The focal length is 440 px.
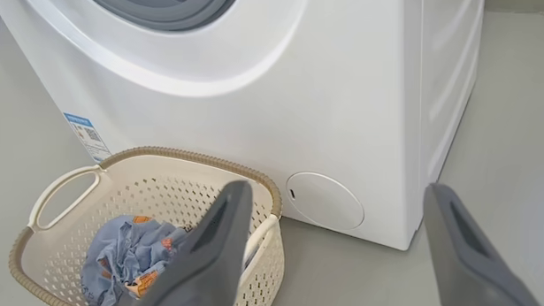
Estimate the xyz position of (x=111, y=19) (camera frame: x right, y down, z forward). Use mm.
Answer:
(-193, -163, 546)

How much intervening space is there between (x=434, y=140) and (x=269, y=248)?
24.1 centimetres

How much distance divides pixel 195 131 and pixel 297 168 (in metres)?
0.148

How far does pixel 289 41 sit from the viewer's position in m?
0.400

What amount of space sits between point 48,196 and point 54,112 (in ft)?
1.731

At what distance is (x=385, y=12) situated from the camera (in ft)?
1.083

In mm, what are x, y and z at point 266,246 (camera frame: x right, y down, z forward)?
(-4, 92, 447)

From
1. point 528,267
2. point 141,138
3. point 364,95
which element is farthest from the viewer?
point 141,138

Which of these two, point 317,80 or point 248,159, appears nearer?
point 317,80

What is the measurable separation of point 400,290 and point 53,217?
598 mm

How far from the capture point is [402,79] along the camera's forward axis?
1.196ft

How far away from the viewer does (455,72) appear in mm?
556

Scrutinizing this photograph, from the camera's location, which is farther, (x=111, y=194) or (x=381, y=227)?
(x=111, y=194)

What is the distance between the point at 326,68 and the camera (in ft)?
1.310

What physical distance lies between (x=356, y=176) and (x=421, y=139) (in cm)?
8.2

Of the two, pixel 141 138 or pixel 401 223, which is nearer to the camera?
pixel 401 223

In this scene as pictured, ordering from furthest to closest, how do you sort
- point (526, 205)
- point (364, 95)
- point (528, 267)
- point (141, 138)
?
point (141, 138)
point (526, 205)
point (528, 267)
point (364, 95)

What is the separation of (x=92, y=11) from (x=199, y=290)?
56.0 centimetres

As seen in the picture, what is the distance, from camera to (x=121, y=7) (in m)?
0.522

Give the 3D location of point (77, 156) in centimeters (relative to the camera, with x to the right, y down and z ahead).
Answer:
(-36.3, 0.6, 87.1)

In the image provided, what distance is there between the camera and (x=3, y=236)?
743 mm

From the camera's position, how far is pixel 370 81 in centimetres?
38.3

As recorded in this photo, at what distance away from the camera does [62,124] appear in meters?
0.971
